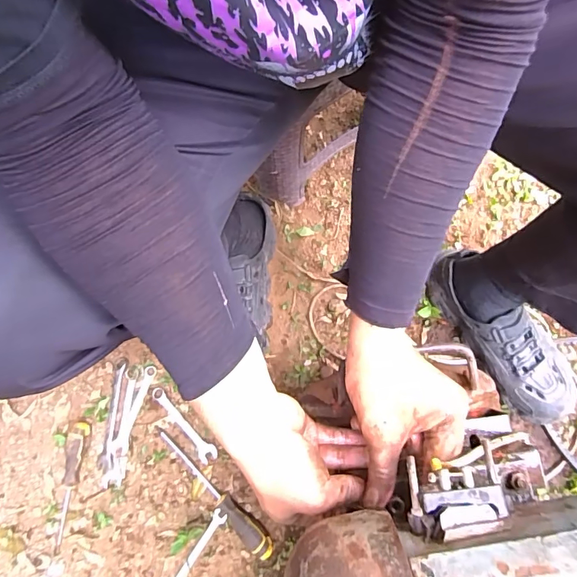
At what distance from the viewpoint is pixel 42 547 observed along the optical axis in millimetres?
669

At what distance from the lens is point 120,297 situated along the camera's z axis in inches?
11.07

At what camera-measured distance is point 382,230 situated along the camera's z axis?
0.310 meters

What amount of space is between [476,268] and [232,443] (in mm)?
447

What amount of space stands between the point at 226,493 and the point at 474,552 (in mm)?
508

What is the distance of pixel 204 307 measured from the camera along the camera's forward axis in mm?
299

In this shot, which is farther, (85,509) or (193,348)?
(85,509)

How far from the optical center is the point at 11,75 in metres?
0.201

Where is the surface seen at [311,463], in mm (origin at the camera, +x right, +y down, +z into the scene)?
(18, 131, 329)

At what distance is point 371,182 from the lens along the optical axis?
30.8 centimetres

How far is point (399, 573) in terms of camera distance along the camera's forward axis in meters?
0.232

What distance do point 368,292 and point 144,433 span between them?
1.729 ft

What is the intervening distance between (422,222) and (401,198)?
2.5 centimetres

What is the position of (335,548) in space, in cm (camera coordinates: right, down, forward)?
(2.8, 14.9, 25.5)

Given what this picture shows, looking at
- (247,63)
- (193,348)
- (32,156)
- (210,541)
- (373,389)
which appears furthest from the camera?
(210,541)

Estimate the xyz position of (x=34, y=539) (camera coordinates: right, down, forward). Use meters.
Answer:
(-0.380, 0.374, 0.674)

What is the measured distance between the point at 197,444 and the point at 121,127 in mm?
557

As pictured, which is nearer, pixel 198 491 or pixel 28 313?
pixel 28 313

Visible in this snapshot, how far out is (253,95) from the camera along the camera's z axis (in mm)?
368

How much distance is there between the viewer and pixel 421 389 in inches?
12.88

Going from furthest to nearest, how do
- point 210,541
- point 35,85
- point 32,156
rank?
point 210,541 > point 32,156 > point 35,85

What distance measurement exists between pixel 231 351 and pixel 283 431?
76 millimetres

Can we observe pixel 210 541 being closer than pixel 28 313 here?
No
